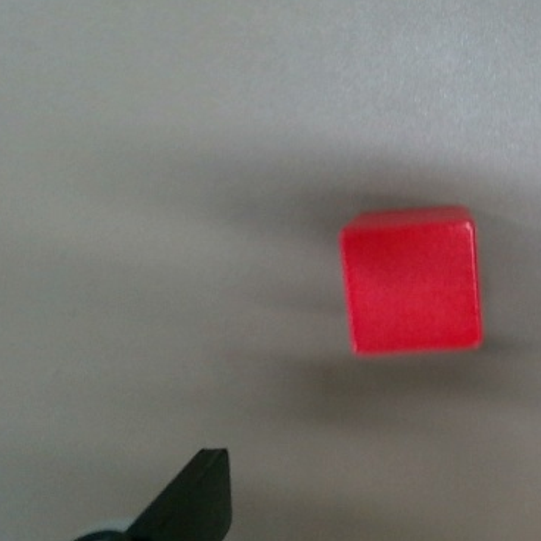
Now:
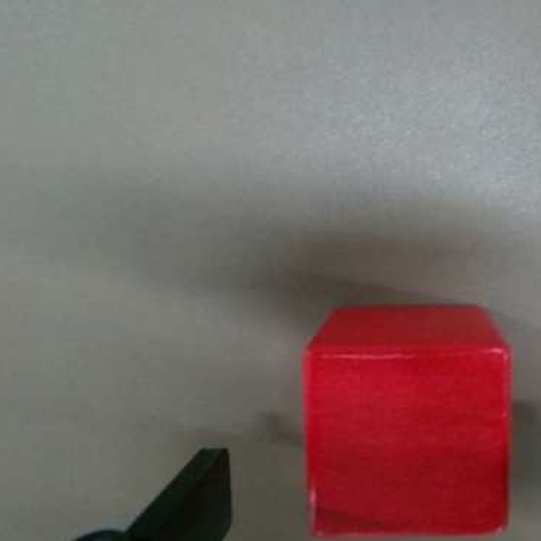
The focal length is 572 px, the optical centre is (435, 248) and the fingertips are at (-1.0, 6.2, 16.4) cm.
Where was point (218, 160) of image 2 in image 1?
[266, 113]
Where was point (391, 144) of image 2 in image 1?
[390, 92]
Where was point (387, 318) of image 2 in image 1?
[394, 215]
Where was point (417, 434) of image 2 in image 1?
[416, 283]
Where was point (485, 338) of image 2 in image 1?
[458, 218]
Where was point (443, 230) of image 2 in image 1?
[431, 151]
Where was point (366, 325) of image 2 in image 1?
[380, 219]
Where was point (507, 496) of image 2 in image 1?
[480, 322]
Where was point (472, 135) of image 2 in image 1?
[448, 81]
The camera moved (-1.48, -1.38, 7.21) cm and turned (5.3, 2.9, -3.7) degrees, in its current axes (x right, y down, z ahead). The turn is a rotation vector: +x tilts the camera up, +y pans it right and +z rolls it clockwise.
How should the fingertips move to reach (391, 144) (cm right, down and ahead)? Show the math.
Same point in image 1: (390, 92)
Lens distortion: small
Corrected for the turn = (390, 92) rotated by (-5.3, -2.9, 3.7) degrees = (370, 144)
Disparity in x = 370 - 391 = -21 px
Pixels from centre = 370 - 435 = -65 px
Depth = (focal length * move right - pixels from centre * move ahead) / disparity = (572 * (-1.48) - (-65) * 7.21) / (-21) = (-846.56 - (-468.65)) / (-21) = -377.91 / (-21) = 18.0 cm
Right of the camera = (x - centre x) * depth / focal length = (391 - 435) * 18.0 / 572 = -1.4 cm
Down from the camera = (y - centre y) * depth / focal length = (144 - 248) * 18.0 / 572 = -3.3 cm
Offset = (right, down, depth) - fingertips = (-1.4, -3.3, 18.0) - (-1.0, 6.2, 16.4) = (-0.4, -9.5, 1.6) cm
Would closing now pinch that exact spot? no
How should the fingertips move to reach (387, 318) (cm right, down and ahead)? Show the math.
Same point in image 1: (394, 215)
Lens distortion: small
Corrected for the turn = (394, 215) rotated by (-5.3, -2.9, 3.7) degrees = (365, 264)
Disparity in y = 264 - 318 = -54 px
Pixels from centre = 264 - 248 = 16 px
Depth = (focal length * move down - pixels from centre * move ahead) / disparity = (572 * (-1.38) - 16 * 7.21) / (-54) = (-789.36 - 115.36) / (-54) = -904.72 / (-54) = 16.8 cm
Right of the camera = (x - centre x) * depth / focal length = (387 - 435) * 16.8 / 572 = -1.4 cm
Down from the camera = (y - centre y) * depth / focal length = (318 - 248) * 16.8 / 572 = 2.1 cm
Offset = (right, down, depth) - fingertips = (-1.4, 2.1, 16.8) - (-1.0, 6.2, 16.4) = (-0.4, -4.1, 0.4) cm
Would closing now pinch that exact spot? no
